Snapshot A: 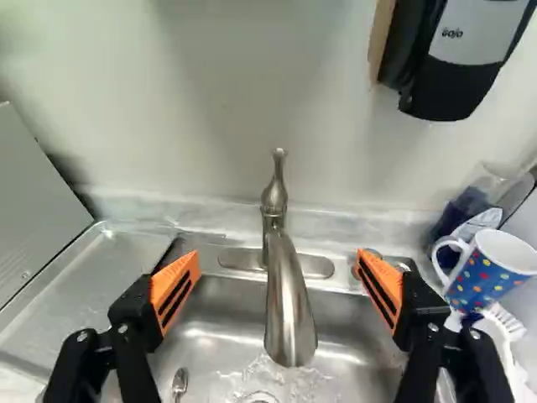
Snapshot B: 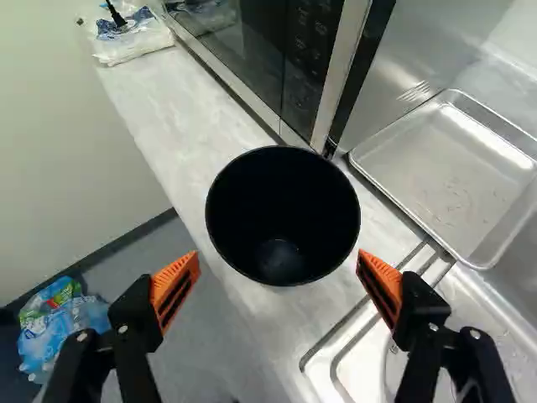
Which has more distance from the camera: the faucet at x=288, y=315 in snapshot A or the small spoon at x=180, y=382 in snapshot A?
small spoon
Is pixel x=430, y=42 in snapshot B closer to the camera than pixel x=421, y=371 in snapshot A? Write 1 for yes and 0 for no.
0
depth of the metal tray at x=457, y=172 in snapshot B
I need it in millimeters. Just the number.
336
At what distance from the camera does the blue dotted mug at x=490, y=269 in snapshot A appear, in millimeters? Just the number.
288
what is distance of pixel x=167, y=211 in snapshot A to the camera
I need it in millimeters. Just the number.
511
